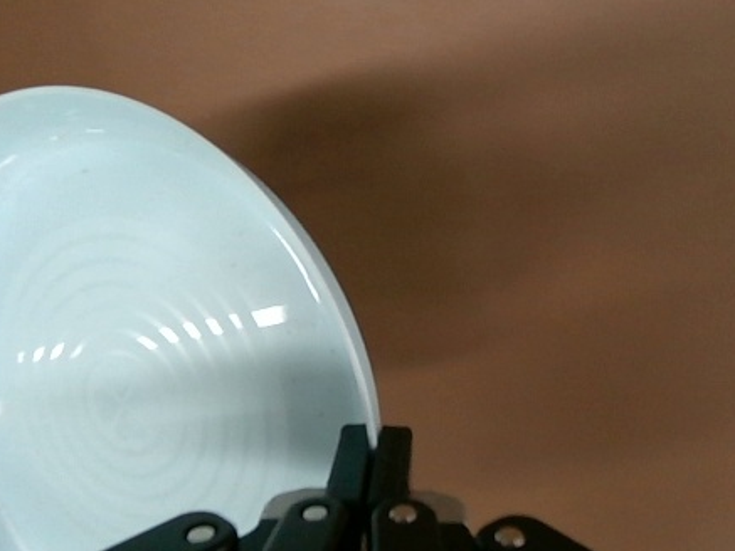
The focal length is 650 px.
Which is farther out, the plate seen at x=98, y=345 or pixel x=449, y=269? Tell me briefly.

For the plate seen at x=98, y=345 versus pixel x=449, y=269, the deeper object is pixel x=449, y=269.

